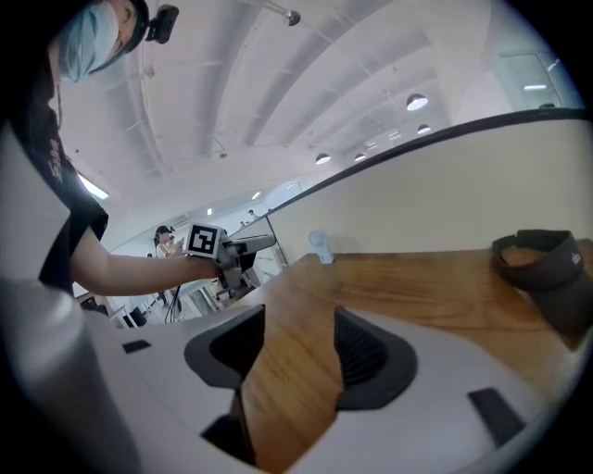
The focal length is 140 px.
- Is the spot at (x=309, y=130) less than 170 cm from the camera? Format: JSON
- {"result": false}
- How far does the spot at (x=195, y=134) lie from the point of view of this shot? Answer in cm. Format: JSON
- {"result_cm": 235.7}
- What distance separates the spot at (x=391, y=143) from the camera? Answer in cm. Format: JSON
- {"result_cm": 415.3}
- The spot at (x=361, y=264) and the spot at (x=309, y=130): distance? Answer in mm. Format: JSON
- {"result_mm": 5196}
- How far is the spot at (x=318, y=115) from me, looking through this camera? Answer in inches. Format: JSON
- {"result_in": 130.7}
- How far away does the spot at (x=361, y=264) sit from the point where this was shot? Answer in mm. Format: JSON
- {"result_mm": 390}
